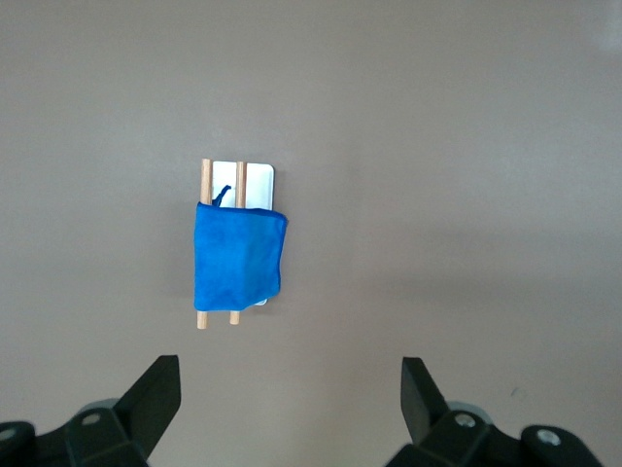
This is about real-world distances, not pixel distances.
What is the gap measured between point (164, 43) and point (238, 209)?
12.89 inches

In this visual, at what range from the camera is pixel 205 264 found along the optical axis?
0.527 metres

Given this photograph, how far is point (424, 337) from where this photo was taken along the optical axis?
2.157ft

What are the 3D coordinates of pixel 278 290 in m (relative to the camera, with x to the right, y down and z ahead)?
(-0.062, 0.091, 0.654)

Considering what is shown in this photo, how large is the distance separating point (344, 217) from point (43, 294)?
1.865ft

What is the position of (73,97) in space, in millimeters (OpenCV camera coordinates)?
(-413, -240, 640)

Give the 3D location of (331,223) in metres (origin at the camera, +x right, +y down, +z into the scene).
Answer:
(0.030, -0.025, 0.643)

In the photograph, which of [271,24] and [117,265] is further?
[117,265]

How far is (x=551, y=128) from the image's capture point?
60.5cm

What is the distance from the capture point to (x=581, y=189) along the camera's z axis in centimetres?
61.3

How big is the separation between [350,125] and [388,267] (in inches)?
9.65

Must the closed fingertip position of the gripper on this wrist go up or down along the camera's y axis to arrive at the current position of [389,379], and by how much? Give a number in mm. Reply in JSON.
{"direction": "down", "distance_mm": 191}

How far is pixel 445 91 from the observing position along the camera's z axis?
0.607 meters

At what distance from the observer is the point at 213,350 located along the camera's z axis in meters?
0.683

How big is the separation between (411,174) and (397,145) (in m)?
0.053

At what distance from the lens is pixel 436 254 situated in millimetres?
639

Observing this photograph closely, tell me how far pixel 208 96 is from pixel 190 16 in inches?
5.19

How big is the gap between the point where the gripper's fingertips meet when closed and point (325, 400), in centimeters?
56.8

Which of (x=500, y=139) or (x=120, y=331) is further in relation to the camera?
(x=120, y=331)

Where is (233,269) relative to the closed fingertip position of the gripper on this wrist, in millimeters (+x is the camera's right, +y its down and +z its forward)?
(-106, -16, 381)

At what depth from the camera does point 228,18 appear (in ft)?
2.004

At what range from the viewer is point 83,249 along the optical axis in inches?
26.46

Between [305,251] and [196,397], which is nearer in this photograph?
[305,251]

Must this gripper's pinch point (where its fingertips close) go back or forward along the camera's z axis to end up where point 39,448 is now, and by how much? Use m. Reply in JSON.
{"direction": "back", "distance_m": 0.056}

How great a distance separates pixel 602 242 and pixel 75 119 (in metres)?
0.917
